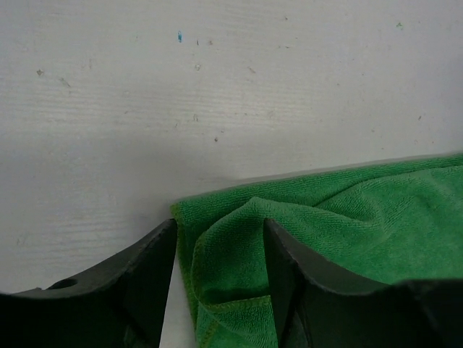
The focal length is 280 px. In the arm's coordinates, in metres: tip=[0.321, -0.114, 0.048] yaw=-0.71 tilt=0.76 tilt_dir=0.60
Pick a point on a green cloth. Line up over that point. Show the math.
Green cloth: pixel (386, 221)
Where the gripper would land: (216, 217)
Gap right in the picture ≈ 0.123 m
Gap up in the picture ≈ -0.013 m
Picture right, in the arm's axes = (cos(yaw), sin(yaw)) = (cos(-0.71), sin(-0.71)) = (0.758, -0.652)
Picture up, in the arm's axes = (-sin(yaw), cos(yaw)) = (0.652, 0.758)
Move = gap right × picture right + gap up × picture up = 0.123 × (0.758, -0.652) + (-0.013) × (0.652, 0.758) = (0.085, -0.090) m
Target = tip + move = (0.321, -0.114) + (0.085, -0.090) = (0.406, -0.204) m
Distance to move = √(0.085² + (-0.090)²) = 0.124 m
Already lined up (within 0.02 m)? 0.124 ≥ 0.02, so no
